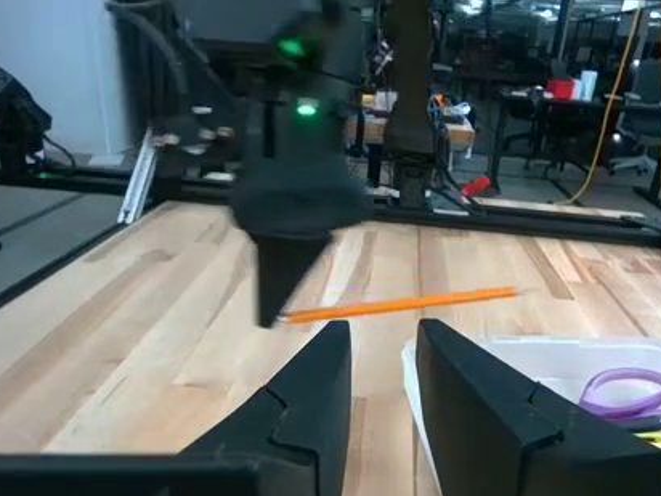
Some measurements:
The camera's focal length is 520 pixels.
Is the spot at pixel (509,405) at less than 0.1 meters from the camera? Answer yes or no. Answer: yes
I want to know how far the orange pencil near (401,302) is from the spot at pixel (475,29). Reply in plain English. Answer: Approximately 3.748 meters.
Kindly provide the distance between the spot at pixel (85,416) and the spot at pixel (76,445). Reply in plain English. Answer: It's about 0.027 meters.
between the spot at pixel (97,366) and the orange pencil near (401,302) which is further from camera
Reply in plain English. Answer: It's the orange pencil near (401,302).
What's the distance from my viewpoint to the spot at pixel (85,416)? Reply in plain English. Answer: That's 0.341 meters.
